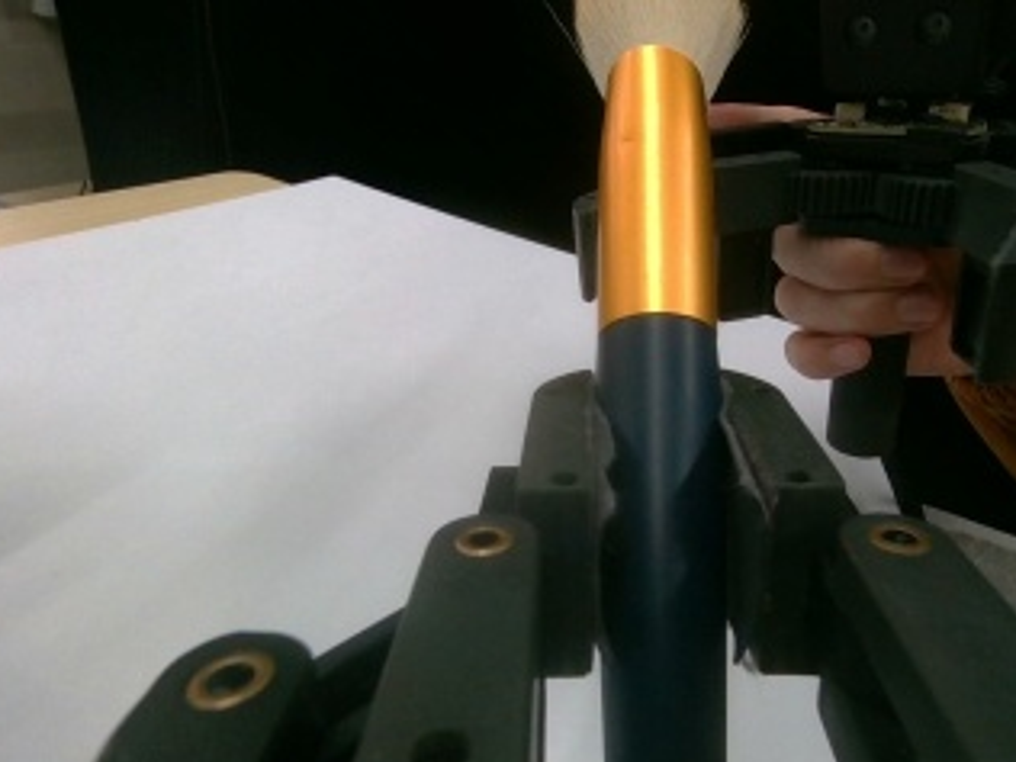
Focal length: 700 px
If a person has spotted the dark handle, is looking rightward in the picture the right advice for finding the gold ferrule?
Options: no | yes
-> no
Would the dark handle be on the right or left hand side of a person looking over the camera's shoulder?
Options: right | left
-> right
Which would a tape measure from the camera show a bigger reading for, the gold ferrule or the dark handle?
Options: the dark handle | the gold ferrule
-> the dark handle
